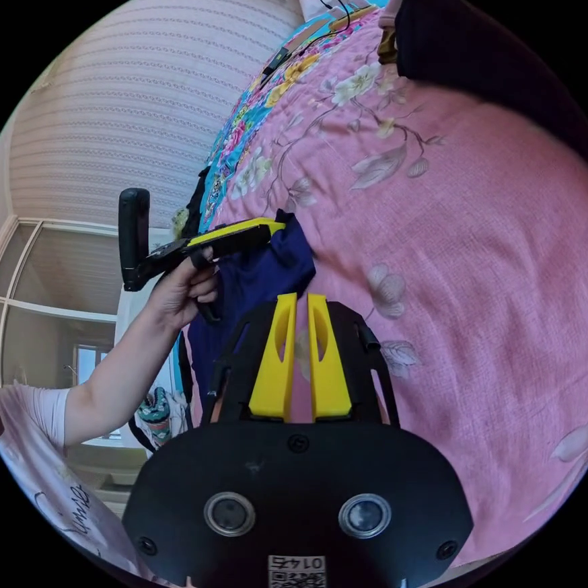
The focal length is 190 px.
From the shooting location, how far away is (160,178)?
4.142ft

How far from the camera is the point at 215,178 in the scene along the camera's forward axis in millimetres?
754

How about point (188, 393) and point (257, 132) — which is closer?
point (257, 132)

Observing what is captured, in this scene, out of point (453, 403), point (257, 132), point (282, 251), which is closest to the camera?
point (453, 403)

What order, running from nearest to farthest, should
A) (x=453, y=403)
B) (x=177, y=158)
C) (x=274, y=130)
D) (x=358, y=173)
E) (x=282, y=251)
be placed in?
1. (x=453, y=403)
2. (x=358, y=173)
3. (x=282, y=251)
4. (x=274, y=130)
5. (x=177, y=158)

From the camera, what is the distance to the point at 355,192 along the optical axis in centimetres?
14.9

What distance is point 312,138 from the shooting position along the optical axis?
0.648ft

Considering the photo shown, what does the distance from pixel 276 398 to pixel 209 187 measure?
1061 millimetres

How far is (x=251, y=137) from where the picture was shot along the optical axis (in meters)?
0.43

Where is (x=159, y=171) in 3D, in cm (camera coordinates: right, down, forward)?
(-119.9, -107.2, 120.4)

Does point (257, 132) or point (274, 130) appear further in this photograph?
point (257, 132)

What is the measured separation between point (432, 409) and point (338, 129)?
277 millimetres

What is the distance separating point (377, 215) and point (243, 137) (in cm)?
67.6

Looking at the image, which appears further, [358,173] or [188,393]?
[188,393]

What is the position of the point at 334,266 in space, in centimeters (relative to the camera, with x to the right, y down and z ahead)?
(3.6, -2.5, 16.5)

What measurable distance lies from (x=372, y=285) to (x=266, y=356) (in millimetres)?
94

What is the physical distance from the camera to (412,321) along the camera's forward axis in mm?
104

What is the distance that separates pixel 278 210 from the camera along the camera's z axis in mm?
223

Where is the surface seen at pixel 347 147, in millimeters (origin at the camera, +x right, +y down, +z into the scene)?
(55, -154, 158)

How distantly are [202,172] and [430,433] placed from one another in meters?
1.41

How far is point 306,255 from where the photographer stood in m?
0.19

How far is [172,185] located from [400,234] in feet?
6.54

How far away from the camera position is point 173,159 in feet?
3.83
